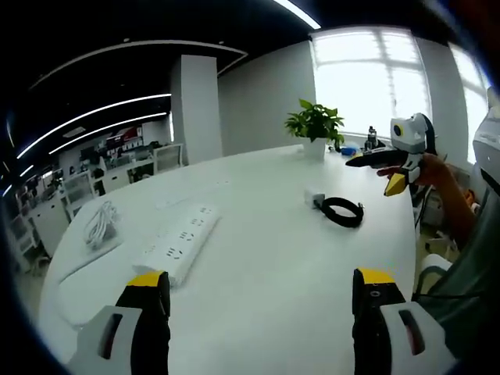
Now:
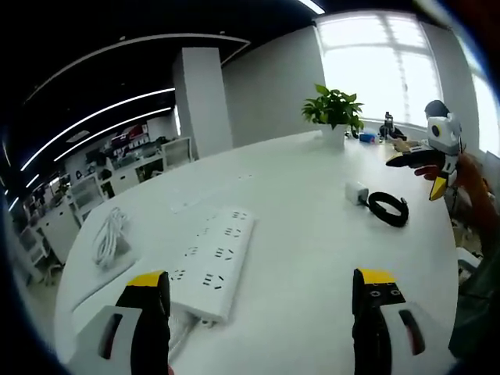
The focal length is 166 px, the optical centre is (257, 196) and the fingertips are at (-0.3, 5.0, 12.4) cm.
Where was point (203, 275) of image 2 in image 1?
[168, 249]
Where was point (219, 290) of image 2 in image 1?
[177, 260]
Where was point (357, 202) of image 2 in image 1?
[313, 206]
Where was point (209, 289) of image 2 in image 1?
[170, 259]
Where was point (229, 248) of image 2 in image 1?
[191, 232]
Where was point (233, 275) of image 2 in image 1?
[191, 251]
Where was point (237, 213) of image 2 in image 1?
[204, 209]
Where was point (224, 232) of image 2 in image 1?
[190, 221]
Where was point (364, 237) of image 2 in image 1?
[318, 238]
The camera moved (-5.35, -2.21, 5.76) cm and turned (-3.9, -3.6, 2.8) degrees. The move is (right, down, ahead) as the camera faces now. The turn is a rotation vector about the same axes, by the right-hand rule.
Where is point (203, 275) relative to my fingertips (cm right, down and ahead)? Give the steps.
Same point in image 1: (168, 249)
Lens distortion: significant, but it mostly cancels in the depth
Without the rotation = (168, 249) rotated by (3.9, 3.6, -2.8) degrees = (185, 239)
Parallax in y = 239 − 275 = -36 px
Pixels from centre = 239 − 196 = 43 px
Depth = (focal length × move down − pixels from centre × move ahead) ÷ parallax = (166 × (-2.21) − 43 × 5.76) ÷ (-36) = (-366.86 − 247.68) ÷ (-36) = -614.54 ÷ (-36) = 17.1 cm
Right of the camera ≈ -6.3 cm
Down from the camera ≈ 9.2 cm
Offset = (right, down, depth) − fingertips = (-6.3, 9.2, 17.1) − (-0.3, 5.0, 12.4) = (-6.0, 4.2, 4.7) cm
If I closed now, would that point be between the fingertips? no
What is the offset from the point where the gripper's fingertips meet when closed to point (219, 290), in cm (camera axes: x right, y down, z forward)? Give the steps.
Same point in image 1: (177, 260)
Lens distortion: significant, but it mostly cancels in the depth
Without the rotation = (177, 260) rotated by (3.9, 3.6, -2.8) degrees = (194, 249)
Parallax in y = 249 − 290 = -41 px
Pixels from centre = 249 − 196 = 53 px
Depth = (focal length × move down − pixels from centre × move ahead) ÷ parallax = (166 × (-2.21) − 53 × 5.76) ÷ (-41) = (-366.86 − 305.28) ÷ (-41) = -672.14 ÷ (-41) = 16.4 cm
Right of the camera ≈ -4.4 cm
Down from the camera ≈ 10.6 cm
Offset = (right, down, depth) − fingertips = (-4.4, 10.6, 16.4) − (-0.3, 5.0, 12.4) = (-4.1, 5.6, 4.0) cm
If I closed now, would that point be between the fingertips? no
